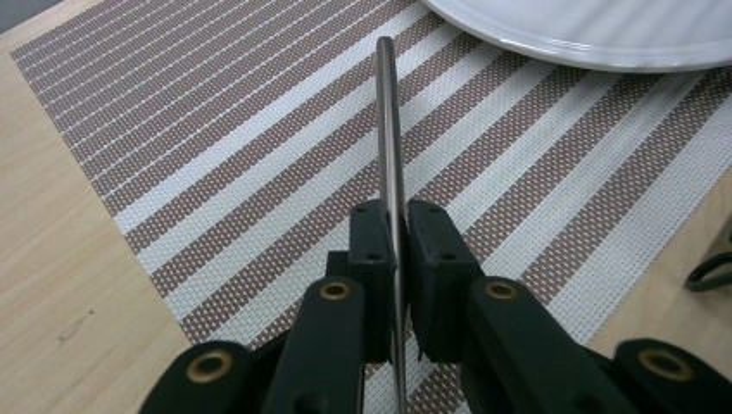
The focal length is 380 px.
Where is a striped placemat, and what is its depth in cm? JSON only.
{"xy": [206, 97], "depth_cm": 17.6}
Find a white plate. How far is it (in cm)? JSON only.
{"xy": [606, 35], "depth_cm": 16.0}
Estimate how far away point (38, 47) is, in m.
0.211
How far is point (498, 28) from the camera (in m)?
0.151
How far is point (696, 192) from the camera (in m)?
0.128
